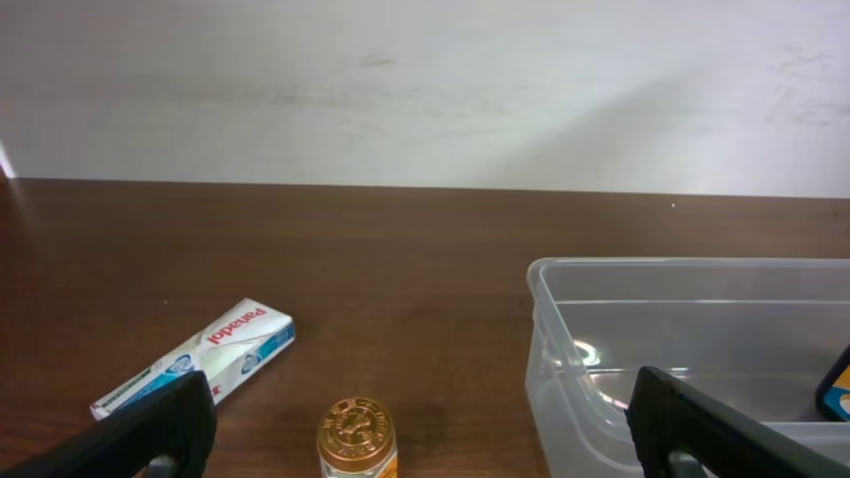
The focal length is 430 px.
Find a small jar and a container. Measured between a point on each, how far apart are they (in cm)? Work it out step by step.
Small jar: at (359, 453), depth: about 21.4 cm
Container: at (736, 323), depth: about 31.4 cm
Difference in the image plane: about 26.5 cm
Depth difference = 31.4 - 21.4 = 10.0 cm
Distance = sqrt(difference in the image plane^2 + depth difference^2) = sqrt(26.5^2 + 10.0^2) = 28.3 cm
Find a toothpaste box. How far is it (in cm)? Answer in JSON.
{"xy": [246, 337], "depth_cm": 31.1}
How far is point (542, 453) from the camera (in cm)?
27.1
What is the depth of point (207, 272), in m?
0.43
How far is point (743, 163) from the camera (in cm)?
64.4
